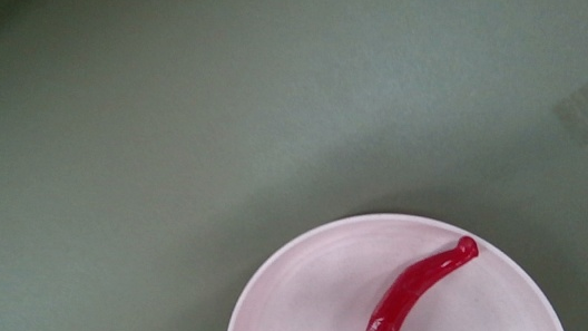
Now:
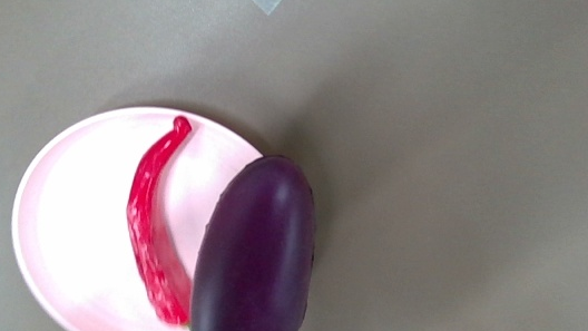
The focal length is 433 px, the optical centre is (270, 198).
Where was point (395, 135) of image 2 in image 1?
out of view
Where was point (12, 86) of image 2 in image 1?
[276, 167]
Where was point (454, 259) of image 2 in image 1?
out of view
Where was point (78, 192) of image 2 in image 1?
[305, 288]
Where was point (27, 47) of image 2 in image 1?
[305, 133]
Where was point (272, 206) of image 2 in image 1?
out of view
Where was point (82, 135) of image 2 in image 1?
[335, 230]
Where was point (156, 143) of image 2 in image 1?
[415, 257]
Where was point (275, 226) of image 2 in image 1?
out of view
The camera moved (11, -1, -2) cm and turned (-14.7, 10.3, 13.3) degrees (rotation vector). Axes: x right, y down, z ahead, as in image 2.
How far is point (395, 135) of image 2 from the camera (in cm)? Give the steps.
Match in image 1: out of view, so can't triangulate
Estimated depth ~ 29.6 cm
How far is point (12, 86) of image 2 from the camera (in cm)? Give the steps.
Match in image 1: (276, 167)
Lens distortion: small
With the camera's turn undone = (276, 167) rotated by (14.7, -10.3, -13.3) degrees = (175, 59)
Disparity in x = 175 - 12 = 163 px
Pixels from centre = 175 - 270 = -95 px
Depth = (focal length * move right - pixels from centre * move ahead) / disparity = (433 * 11 - (-95) * (-2)) / 163 = (4763 - 190) / 163 = 4573 / 163 = 28.1 cm
